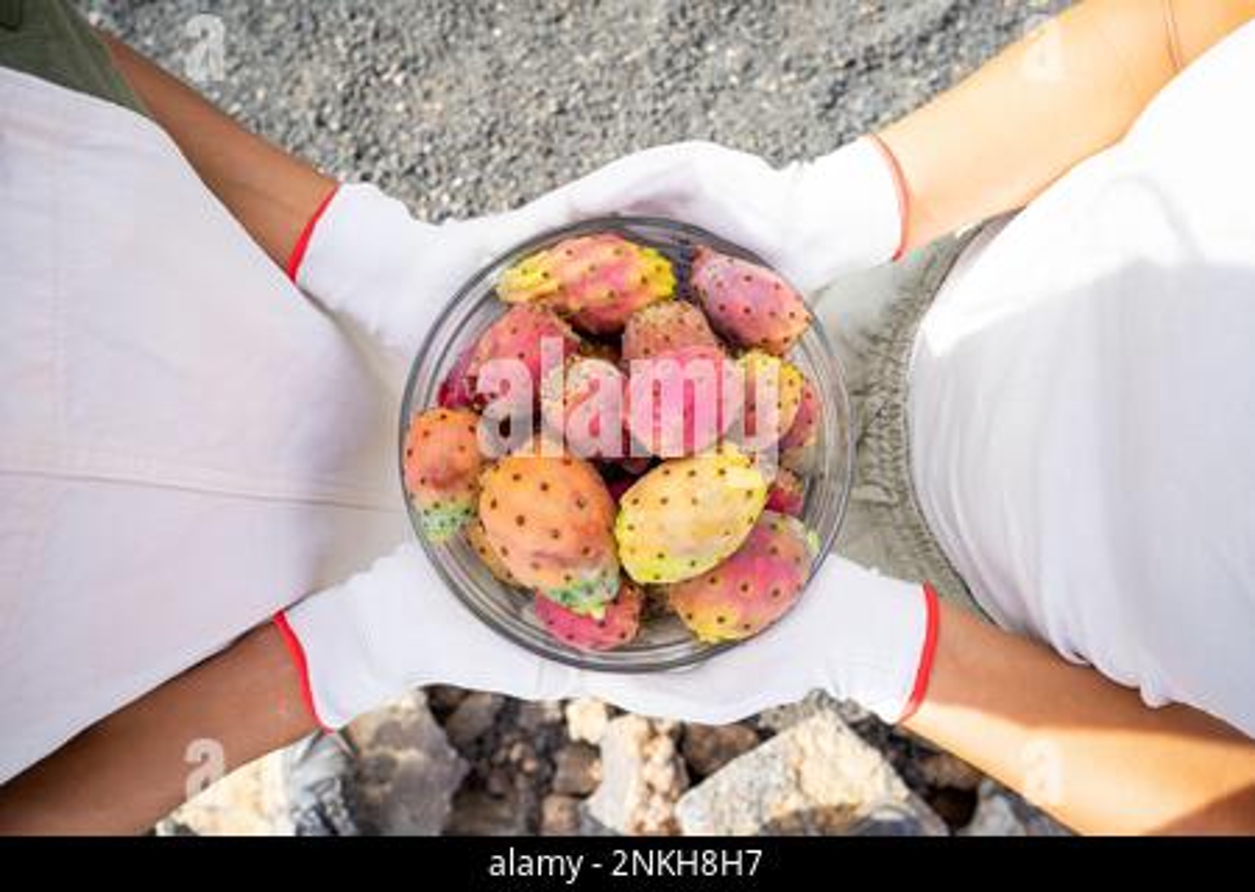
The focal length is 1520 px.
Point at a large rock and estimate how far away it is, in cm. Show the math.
Position in the image: (801, 787)
Endpoints: (679, 804), (899, 779)
Size in the image = sqrt((899 - 679)^2 + (804 - 779)^2) = 221 px
Physical size: about 17.2 cm
Distance = focal length * physical size / size in the image = 1520 * 17.2 / 221 = 118.3 cm
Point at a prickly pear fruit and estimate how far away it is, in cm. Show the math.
Position in the image: (589, 280)
Endpoints: (497, 282), (673, 280)
Size in the image = sqrt((673 - 497)^2 + (282 - 280)^2) = 176 px
Physical size: about 8.4 cm
Distance = focal length * physical size / size in the image = 1520 * 8.4 / 176 = 72.5 cm
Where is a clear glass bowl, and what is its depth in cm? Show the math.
Position in the image: (520, 603)
Endpoints: (508, 636), (743, 252)
Size in the image = sqrt((743 - 508)^2 + (636 - 252)^2) = 450 px
Physical size: about 22.7 cm
Distance = focal length * physical size / size in the image = 1520 * 22.7 / 450 = 76.7 cm
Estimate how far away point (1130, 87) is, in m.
0.840
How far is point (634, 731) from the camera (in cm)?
118.5
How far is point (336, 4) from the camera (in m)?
1.272
